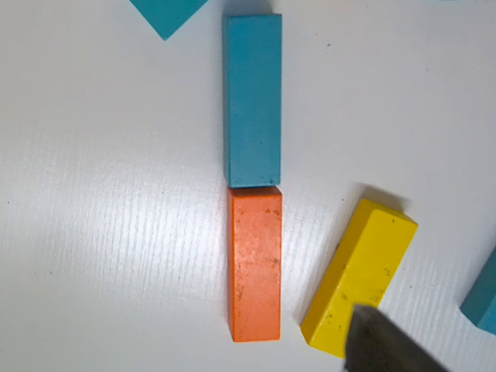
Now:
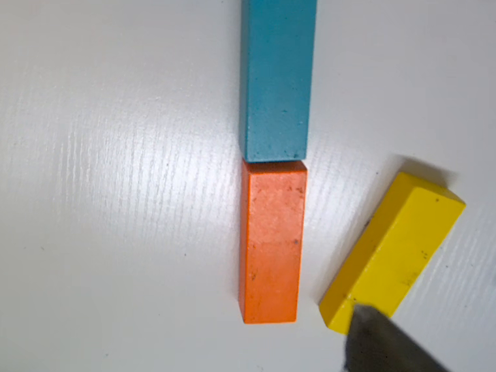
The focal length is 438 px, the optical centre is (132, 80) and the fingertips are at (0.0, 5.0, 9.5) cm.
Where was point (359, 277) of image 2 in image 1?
[333, 296]
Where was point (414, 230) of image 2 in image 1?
[376, 249]
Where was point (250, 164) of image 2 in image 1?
[234, 189]
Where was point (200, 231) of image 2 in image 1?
[192, 254]
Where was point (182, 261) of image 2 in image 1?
[176, 284]
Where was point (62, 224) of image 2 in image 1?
[69, 250]
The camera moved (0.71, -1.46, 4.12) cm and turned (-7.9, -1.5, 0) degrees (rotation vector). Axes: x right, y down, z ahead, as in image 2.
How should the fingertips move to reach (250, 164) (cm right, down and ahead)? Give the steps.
Match in image 1: (234, 189)
Lens distortion: small
Without the rotation = (234, 189) rotated by (7.9, 1.5, 0) degrees = (244, 127)
Disparity in y = 127 - 164 = -37 px
Pixels from centre = 127 - 80 = 47 px
Depth = (focal length × move down - pixels from centre × move ahead) / disparity = (438 × (-1.46) - 47 × 4.12) / (-37) = (-639.48 - 193.64) / (-37) = -833.12 / (-37) = 22.5 cm
Right of the camera ≈ 6.1 cm
Down from the camera ≈ 4.0 cm
Offset = (right, down, depth) - fingertips = (6.1, 4.0, 22.5) - (0.0, 5.0, 9.5) = (6.1, -1.0, 13.0) cm
Would the fingertips close on that exact spot? no
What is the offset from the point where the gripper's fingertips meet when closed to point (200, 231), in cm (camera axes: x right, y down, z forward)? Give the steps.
Match in image 1: (192, 254)
Lens distortion: small, but non-square pixels can throw off triangulation
Depth by eye ≈ 24.0 cm
Right of the camera ≈ 3.7 cm
Down from the camera ≈ 7.7 cm
Offset = (right, down, depth) - fingertips = (3.7, 7.7, 24.0) - (0.0, 5.0, 9.5) = (3.7, 2.7, 14.5) cm
Would the fingertips close on that exact spot? no
